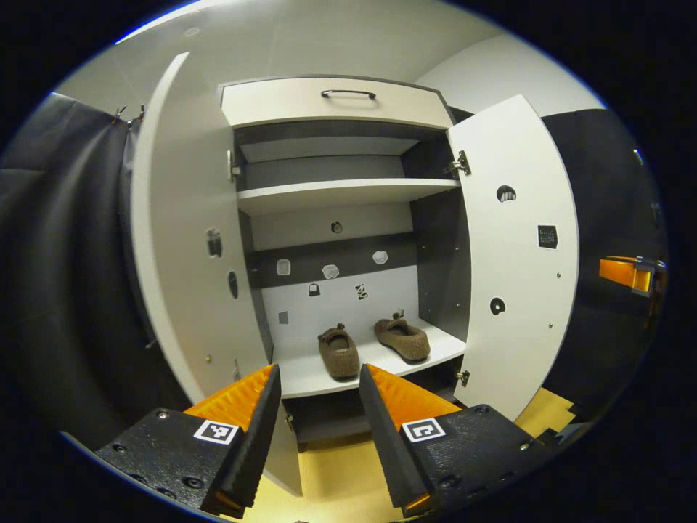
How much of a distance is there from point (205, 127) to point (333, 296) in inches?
23.06

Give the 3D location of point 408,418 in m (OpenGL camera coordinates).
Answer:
(0.029, -0.078, -0.079)

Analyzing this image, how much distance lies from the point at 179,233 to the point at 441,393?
0.71 meters

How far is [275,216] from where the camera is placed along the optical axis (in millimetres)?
614

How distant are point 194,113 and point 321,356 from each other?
62.3 cm

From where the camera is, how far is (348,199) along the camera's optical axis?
53.8 centimetres

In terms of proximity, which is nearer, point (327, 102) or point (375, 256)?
point (327, 102)

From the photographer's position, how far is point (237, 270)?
315 mm

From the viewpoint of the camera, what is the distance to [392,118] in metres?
0.38

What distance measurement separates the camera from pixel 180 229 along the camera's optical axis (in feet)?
0.45

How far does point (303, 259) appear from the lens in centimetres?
64.7

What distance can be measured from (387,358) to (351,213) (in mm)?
464

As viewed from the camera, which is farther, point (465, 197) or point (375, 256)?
point (375, 256)

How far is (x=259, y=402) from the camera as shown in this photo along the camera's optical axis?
87mm

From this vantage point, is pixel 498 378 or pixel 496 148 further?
pixel 498 378

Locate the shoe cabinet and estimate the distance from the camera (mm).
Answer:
(337, 102), 352 mm

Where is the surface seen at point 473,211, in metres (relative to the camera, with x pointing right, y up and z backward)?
(0.266, 0.120, -0.432)

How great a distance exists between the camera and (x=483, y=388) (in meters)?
0.40
